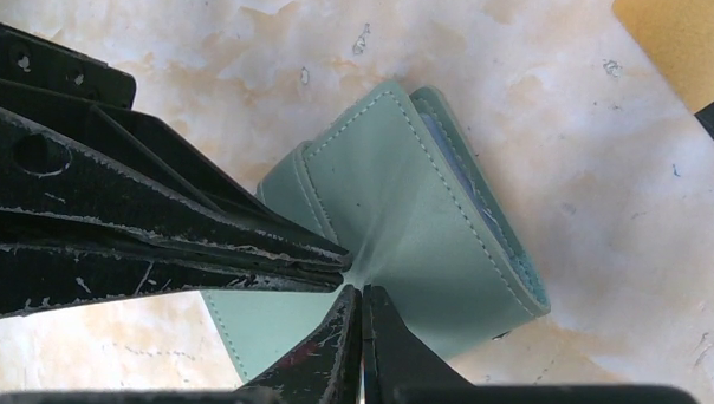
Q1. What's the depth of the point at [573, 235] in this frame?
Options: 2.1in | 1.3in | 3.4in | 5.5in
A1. 5.5in

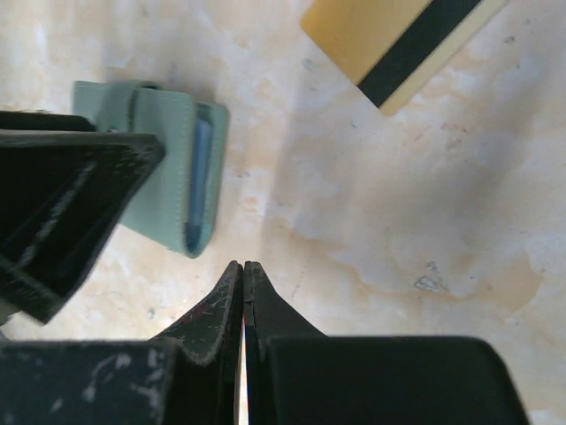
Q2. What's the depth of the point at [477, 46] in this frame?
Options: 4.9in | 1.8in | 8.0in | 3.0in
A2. 4.9in

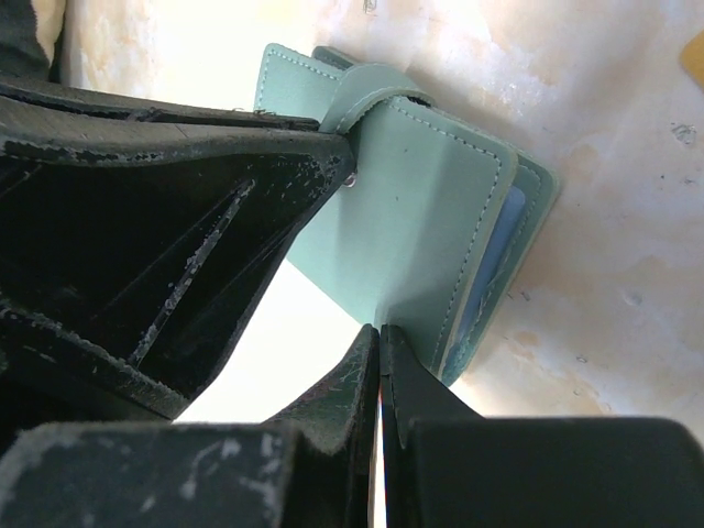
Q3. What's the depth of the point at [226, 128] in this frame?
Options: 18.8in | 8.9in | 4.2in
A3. 4.2in

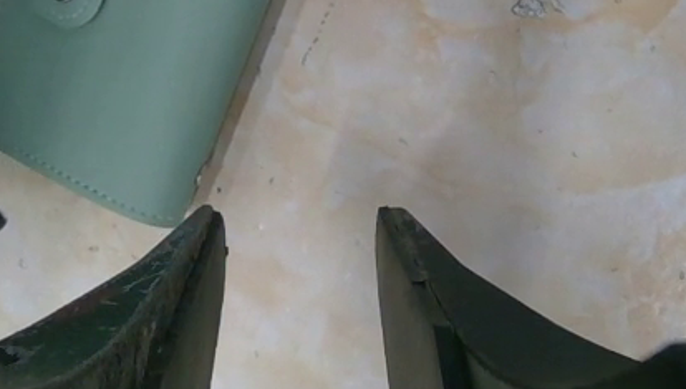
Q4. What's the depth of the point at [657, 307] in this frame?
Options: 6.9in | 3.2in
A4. 6.9in

